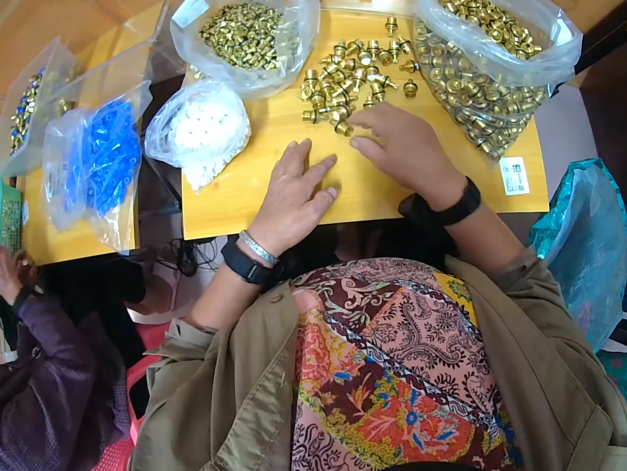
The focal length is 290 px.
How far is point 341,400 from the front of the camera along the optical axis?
6.73 inches

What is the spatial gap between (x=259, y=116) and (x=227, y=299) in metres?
0.28

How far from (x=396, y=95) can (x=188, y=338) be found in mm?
439

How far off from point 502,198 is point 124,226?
63.5 cm

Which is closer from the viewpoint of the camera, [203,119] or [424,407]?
[424,407]

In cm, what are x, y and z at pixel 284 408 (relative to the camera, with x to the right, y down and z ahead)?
(-1.9, 10.5, 15.5)

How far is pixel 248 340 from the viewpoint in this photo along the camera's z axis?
0.727 feet

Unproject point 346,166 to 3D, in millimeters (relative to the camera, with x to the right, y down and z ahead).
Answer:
(47, -99, 411)

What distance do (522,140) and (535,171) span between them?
55 millimetres

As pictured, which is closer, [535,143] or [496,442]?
[496,442]

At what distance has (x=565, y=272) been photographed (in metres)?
0.57

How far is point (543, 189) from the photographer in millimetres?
365

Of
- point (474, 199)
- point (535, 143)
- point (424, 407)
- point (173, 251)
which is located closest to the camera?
point (424, 407)

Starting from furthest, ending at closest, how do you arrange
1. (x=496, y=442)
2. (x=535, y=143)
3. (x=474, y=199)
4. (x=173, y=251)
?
(x=173, y=251), (x=535, y=143), (x=474, y=199), (x=496, y=442)

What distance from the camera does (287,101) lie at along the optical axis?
0.42 meters

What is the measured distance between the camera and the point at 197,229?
0.44m

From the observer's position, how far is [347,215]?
40.1 cm

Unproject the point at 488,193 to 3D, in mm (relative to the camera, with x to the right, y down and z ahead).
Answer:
(260, -68, 379)

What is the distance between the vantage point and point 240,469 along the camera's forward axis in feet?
0.39

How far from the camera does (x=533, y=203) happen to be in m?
0.37

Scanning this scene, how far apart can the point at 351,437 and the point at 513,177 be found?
430 mm

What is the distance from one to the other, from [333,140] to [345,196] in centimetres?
8.9

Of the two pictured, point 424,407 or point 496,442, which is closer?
point 496,442
